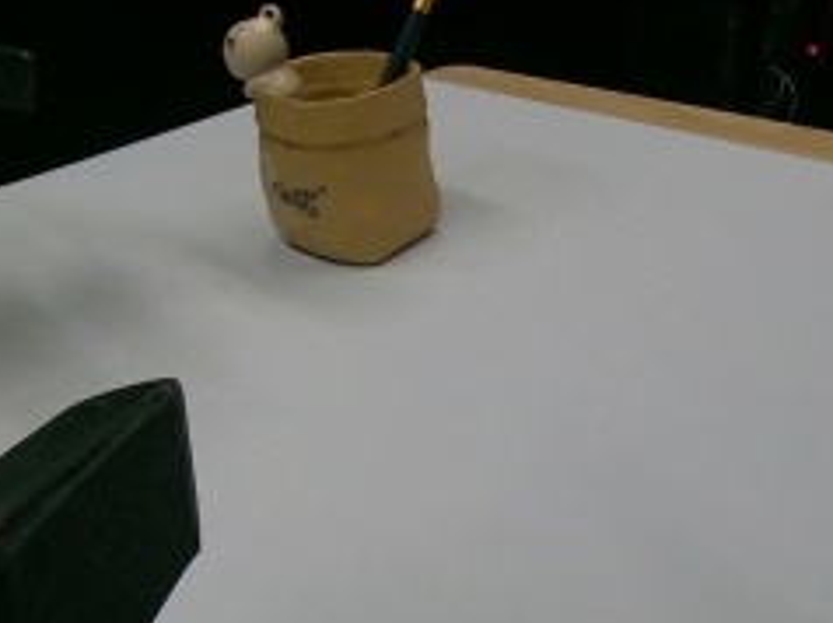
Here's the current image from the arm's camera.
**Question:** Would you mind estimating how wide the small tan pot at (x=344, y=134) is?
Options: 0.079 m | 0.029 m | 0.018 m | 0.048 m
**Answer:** 0.079 m

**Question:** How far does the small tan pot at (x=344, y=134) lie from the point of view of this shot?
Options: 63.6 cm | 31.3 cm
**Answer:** 31.3 cm

